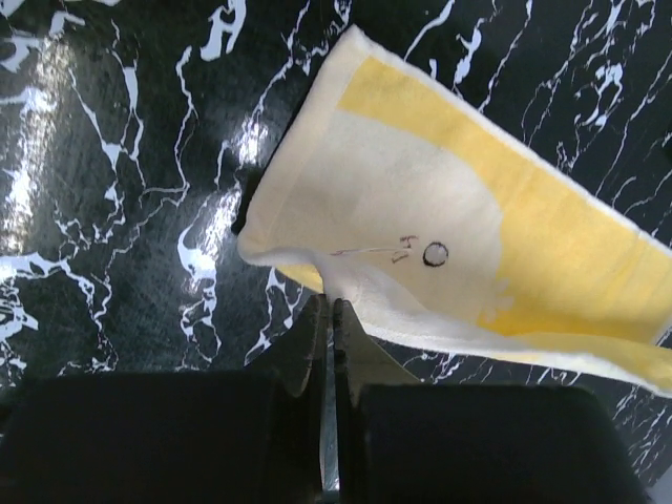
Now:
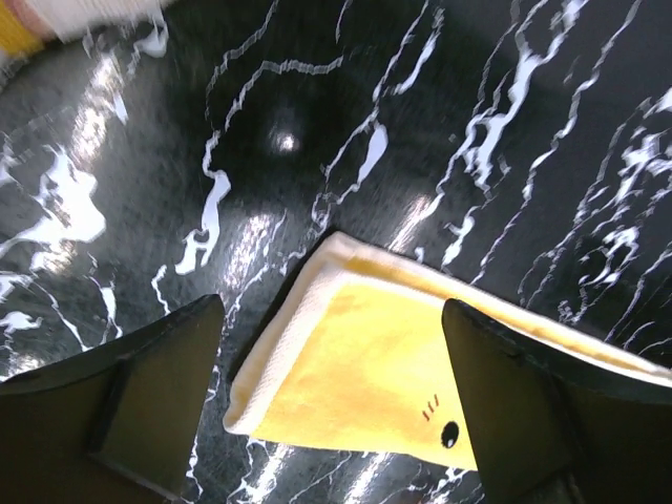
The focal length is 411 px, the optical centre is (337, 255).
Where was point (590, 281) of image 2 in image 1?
[583, 122]
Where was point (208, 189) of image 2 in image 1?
out of view
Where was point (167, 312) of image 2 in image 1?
[191, 107]
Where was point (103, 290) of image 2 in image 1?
[126, 71]
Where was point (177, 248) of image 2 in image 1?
[203, 28]
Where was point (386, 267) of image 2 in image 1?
[403, 77]
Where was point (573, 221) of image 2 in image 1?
[570, 48]
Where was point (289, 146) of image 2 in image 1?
out of view
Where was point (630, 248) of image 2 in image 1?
[618, 87]
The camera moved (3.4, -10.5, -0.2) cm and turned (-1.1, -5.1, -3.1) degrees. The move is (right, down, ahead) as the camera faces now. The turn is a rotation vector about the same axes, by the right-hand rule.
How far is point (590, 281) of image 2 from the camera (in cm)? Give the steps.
Match in image 1: (583, 122)
Lens distortion: small
With the camera's turn undone = (583, 122) rotated by (1.1, 5.1, 3.1) degrees = (645, 120)
Disparity in y = 120 − 281 = -161 px
Pixels from centre = 120 − 255 = -135 px
Depth = (focal length × move down − pixels from centre × move ahead) ÷ disparity = (411 × (-10.5) − (-135) × (-0.2)) ÷ (-161) = (-4315.5 − 27) ÷ (-161) = -4342.5 ÷ (-161) = 27.0 cm
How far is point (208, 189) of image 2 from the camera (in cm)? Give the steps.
Match in image 1: out of view, so can't triangulate
Estimated depth ≈ 17.7 cm
